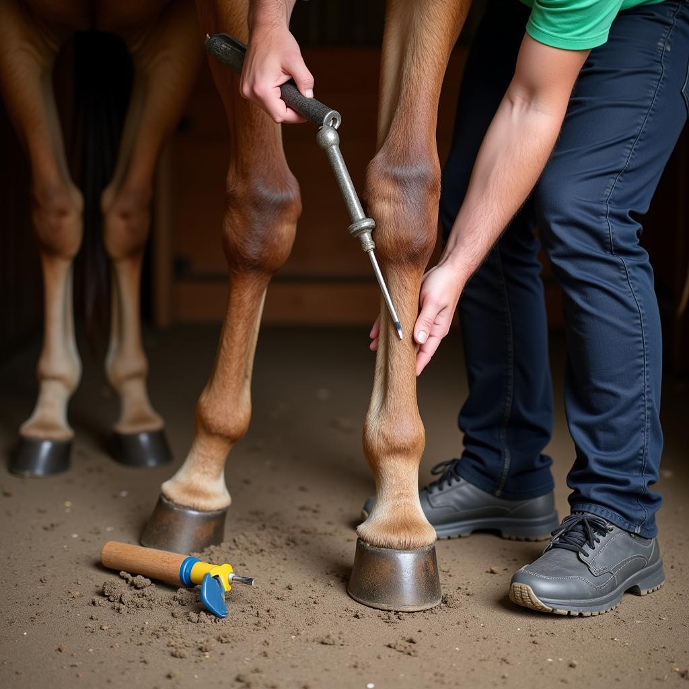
Prompt: Work out how long the metal hoof pick shaft at (327, 143) is. Report lengths in m. Roughly is fine. Number only.
Response: 0.4

Prompt: hmm, the wooden handle hoof pick at (176, 571) or the gray sneaker at (480, 509), which one is actually larger
Response: gray sneaker

Prompt: Tell me the distance from the viewpoint to the wooden handle hoof pick at (176, 571). Report lengths in m. Roughly is fine. Number only.
Response: 1.8

Prompt: Find which of the gray sneaker at (480, 509) and the metal hoof pick shaft at (327, 143) lies farther from the camera.
Response: gray sneaker

